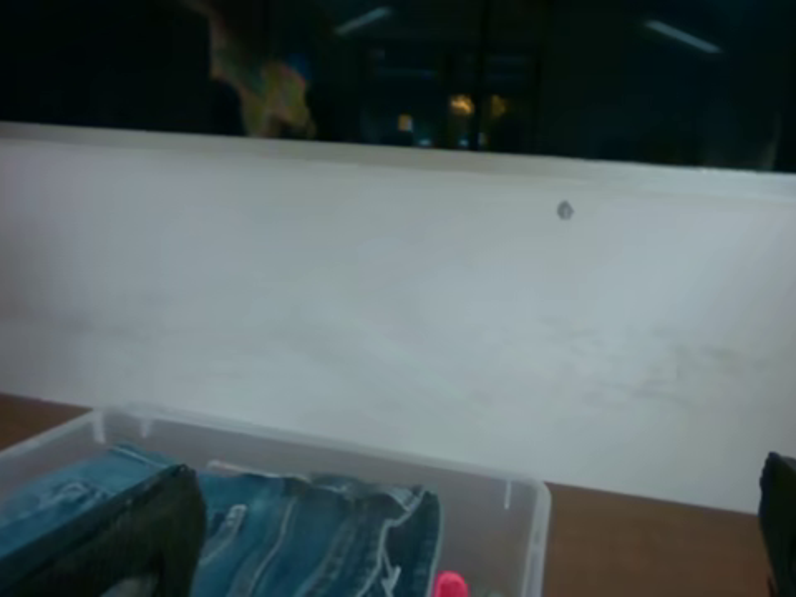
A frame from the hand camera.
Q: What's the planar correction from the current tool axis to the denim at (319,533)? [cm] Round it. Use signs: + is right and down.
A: -10, 22
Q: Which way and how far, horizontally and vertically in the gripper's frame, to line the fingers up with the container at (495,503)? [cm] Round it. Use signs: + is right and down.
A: 3, 25
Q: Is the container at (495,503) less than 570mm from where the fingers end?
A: Yep.
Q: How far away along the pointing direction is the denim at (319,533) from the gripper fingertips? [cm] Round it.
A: 19
